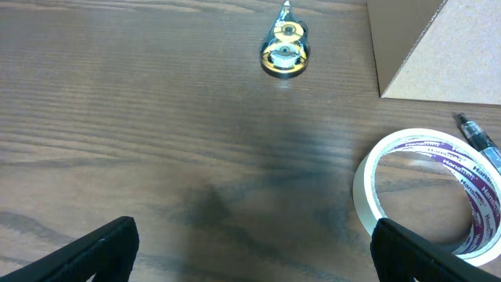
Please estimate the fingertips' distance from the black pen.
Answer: ~20.4 cm
